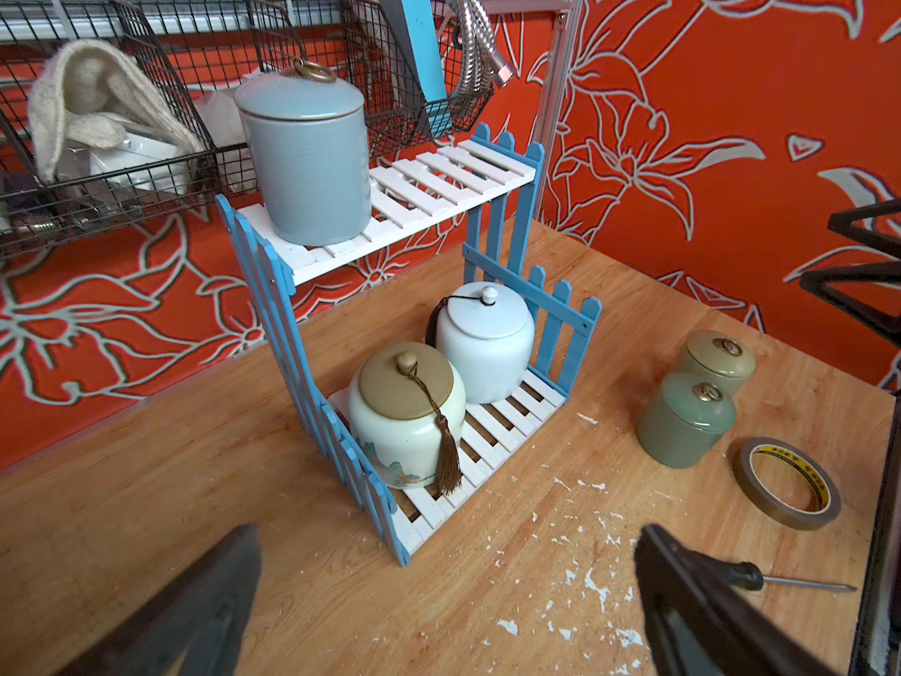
the grey-blue tea canister at column 299, row 109 real width ... 7 centimeters
the sage green canister at column 690, row 414 size along longest axis ... 11 centimeters
spatial distance the tassel at column 450, row 475 to the sage green canister at column 690, row 414 ... 27 centimeters
